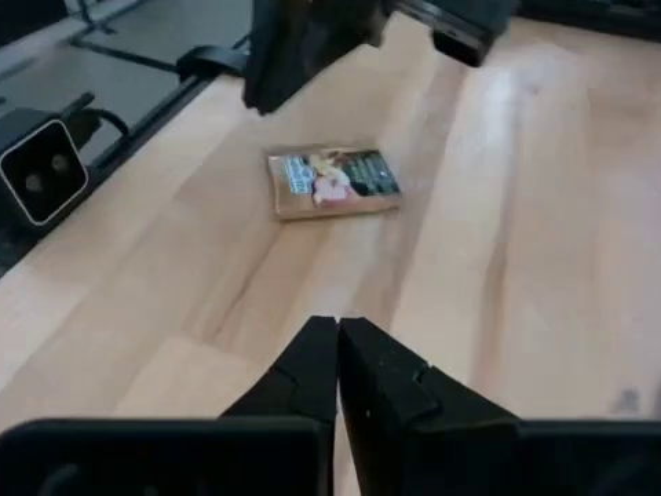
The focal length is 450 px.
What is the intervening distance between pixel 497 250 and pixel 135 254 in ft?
0.637

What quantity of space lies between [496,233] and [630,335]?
79 millimetres

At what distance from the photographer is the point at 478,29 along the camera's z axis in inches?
7.77

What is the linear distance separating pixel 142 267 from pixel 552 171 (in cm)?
26.1

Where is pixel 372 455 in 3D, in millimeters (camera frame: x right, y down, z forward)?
(7, 36, 77)

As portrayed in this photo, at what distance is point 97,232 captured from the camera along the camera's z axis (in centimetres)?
23.1

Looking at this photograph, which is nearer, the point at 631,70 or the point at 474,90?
the point at 474,90

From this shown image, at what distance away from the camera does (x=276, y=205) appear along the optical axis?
257 mm

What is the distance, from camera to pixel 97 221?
0.237 meters

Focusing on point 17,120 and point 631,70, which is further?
point 631,70

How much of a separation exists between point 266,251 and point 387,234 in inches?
2.67

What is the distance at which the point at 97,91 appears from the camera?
1722 millimetres

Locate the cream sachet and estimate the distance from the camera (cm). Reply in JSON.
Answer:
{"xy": [333, 182], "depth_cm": 27.4}

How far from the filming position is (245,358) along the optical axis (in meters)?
0.193

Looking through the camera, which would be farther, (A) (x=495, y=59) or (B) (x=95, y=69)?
(B) (x=95, y=69)

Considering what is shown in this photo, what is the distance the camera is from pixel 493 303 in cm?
22.7

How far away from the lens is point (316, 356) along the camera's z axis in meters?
0.079

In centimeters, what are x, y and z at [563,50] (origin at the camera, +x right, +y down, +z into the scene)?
(21.4, -18.2, 42.9)
